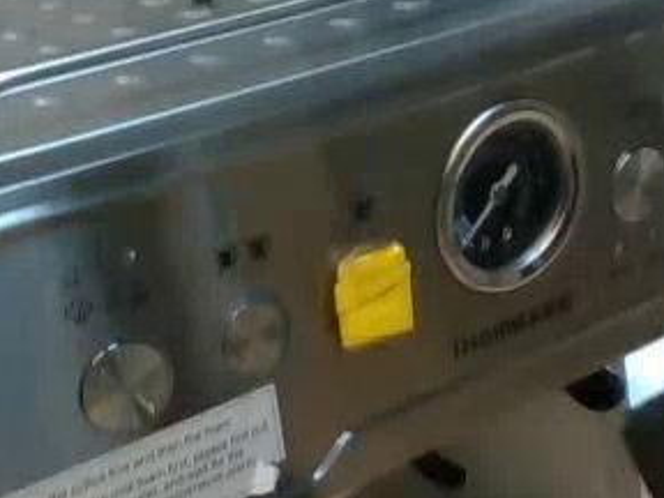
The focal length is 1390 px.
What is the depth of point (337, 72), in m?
0.281
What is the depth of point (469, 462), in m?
0.506
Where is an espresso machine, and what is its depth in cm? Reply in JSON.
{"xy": [151, 222], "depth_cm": 26.4}
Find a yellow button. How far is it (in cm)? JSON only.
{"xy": [374, 277], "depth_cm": 30.3}
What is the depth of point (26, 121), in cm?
25.1
